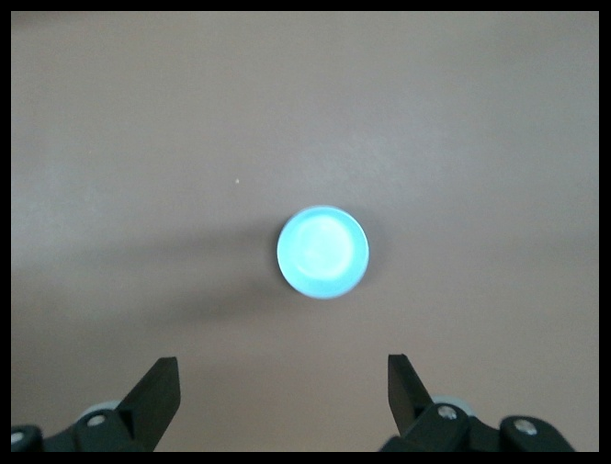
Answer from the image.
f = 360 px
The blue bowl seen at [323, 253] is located 34.8 cm from the end effector's fingertips.
